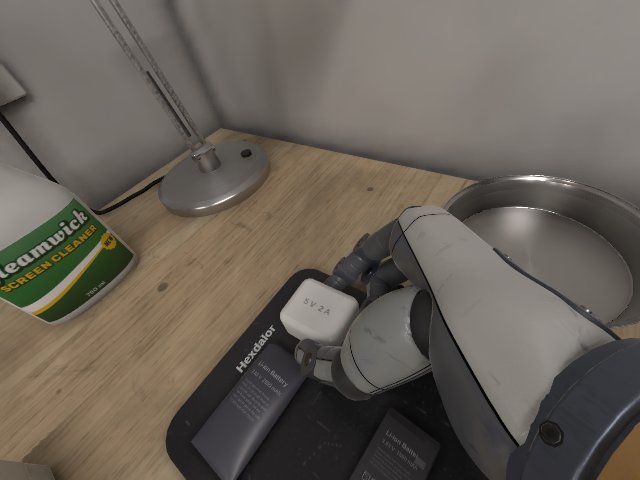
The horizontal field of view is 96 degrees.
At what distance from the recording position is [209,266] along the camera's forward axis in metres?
0.32

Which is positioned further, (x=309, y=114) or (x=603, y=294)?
(x=309, y=114)

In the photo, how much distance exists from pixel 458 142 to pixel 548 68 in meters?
0.10

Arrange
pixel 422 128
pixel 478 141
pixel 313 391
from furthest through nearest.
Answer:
pixel 422 128, pixel 478 141, pixel 313 391

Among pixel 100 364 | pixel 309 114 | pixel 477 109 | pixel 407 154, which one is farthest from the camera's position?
pixel 309 114

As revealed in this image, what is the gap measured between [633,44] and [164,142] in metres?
0.58

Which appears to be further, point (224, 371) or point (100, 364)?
point (100, 364)

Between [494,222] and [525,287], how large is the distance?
0.741 ft

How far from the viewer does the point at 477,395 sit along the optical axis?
65 mm

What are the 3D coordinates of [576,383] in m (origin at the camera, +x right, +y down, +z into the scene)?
(0.047, 0.026, 0.053)

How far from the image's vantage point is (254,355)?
0.22 metres

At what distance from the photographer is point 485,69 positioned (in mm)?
269

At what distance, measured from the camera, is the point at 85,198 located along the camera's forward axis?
1.440ft

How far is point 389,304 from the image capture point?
99 millimetres

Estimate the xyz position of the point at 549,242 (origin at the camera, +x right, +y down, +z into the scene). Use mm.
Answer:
(196, 2, 247)

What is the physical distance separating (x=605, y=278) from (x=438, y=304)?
22.3cm

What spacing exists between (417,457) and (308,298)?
0.11 meters

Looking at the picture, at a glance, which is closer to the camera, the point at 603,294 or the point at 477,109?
the point at 603,294

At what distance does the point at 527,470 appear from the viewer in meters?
0.05

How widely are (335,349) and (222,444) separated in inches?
4.32

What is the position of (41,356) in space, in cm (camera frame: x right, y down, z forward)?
(-27.2, 11.4, 28.2)

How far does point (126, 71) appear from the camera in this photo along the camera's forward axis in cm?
42.8

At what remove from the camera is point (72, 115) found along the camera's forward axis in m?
0.40
